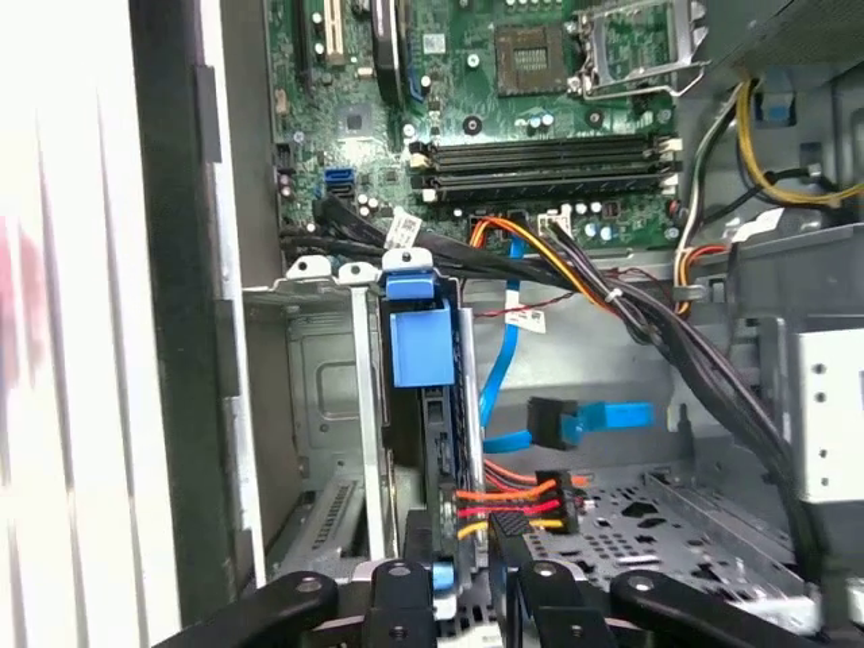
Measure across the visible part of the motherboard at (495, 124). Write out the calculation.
True span ≈ 24.4 cm
Edge pixels: (273, 124), (674, 124)
Span in the image = 674 - 273 = 401 px
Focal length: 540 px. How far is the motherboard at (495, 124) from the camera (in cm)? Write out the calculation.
Distance = focal length × true span / span in the image = 540 × 24.4 / 401 = 32.9 cm
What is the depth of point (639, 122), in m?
0.33
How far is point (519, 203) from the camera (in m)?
0.32
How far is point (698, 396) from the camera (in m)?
0.23
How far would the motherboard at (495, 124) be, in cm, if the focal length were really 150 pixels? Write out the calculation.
Distance = focal length × true span / span in the image = 150 × 24.4 / 401 = 9.1 cm
